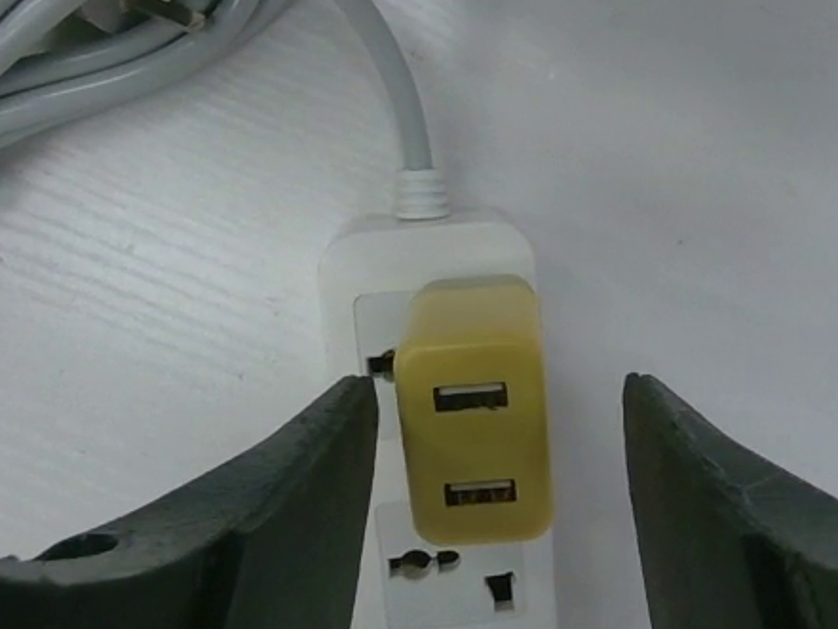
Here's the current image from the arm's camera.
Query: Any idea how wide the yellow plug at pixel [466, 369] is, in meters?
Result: It measures about 0.025 m.
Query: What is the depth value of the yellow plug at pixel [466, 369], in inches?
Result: It's 5.5 in away.
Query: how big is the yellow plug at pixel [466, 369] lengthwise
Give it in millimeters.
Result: Around 51 mm, longest side.
